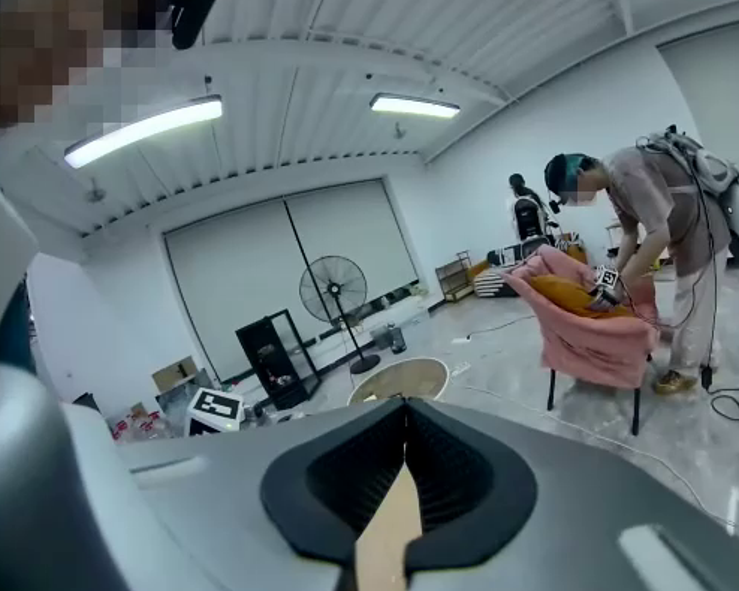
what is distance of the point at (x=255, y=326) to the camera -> About 252.4 cm.
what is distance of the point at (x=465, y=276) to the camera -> About 418.2 cm.
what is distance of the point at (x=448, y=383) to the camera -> About 106.1 cm.
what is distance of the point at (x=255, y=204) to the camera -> About 314.7 cm.
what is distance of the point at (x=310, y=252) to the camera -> About 349.8 cm.
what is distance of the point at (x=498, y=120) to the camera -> About 261.3 cm.
